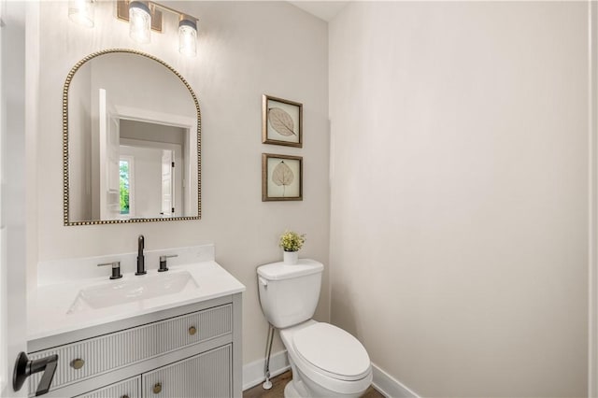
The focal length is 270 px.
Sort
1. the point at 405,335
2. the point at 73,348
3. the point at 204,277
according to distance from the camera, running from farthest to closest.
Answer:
1. the point at 405,335
2. the point at 204,277
3. the point at 73,348

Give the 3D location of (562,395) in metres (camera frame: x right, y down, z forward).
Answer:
(1.01, 0.75, 1.02)

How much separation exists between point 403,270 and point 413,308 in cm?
22

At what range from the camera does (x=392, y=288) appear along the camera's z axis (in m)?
1.65

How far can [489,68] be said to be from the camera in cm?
121

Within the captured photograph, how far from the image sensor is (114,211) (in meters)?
1.34

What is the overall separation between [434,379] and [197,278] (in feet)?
4.49

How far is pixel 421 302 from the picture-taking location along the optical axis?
150 cm

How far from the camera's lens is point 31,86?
108 cm

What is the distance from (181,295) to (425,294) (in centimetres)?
125

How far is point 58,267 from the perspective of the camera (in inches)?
48.0

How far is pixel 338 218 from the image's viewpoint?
2043 millimetres

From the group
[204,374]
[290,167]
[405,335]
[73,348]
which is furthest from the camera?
[290,167]

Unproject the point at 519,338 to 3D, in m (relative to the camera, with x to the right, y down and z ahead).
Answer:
(0.94, 0.60, 1.14)

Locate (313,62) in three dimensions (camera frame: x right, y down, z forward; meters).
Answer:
(0.11, -1.04, 2.03)

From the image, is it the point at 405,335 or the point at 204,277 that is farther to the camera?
the point at 405,335

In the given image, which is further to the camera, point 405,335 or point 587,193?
point 405,335

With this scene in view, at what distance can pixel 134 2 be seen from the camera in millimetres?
1305

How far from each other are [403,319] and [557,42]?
4.87ft

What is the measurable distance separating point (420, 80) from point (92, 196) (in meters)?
1.81

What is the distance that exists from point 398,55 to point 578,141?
99cm

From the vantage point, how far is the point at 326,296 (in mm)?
2125

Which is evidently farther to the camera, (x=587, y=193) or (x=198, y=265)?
(x=198, y=265)
